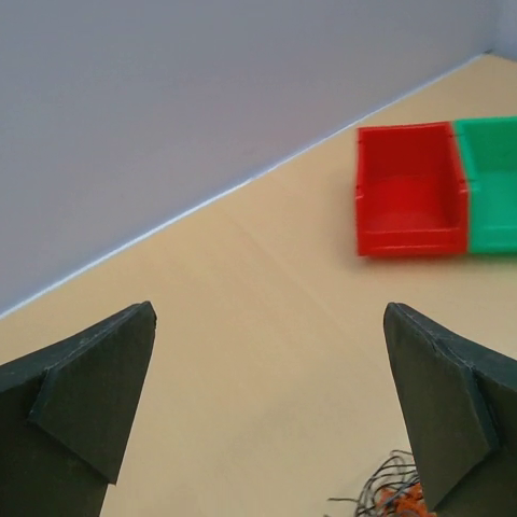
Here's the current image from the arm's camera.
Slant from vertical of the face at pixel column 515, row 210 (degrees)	89
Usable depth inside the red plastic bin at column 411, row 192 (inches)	3.0
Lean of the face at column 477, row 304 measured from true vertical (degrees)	90
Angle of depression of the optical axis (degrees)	46
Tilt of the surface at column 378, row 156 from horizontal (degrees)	86
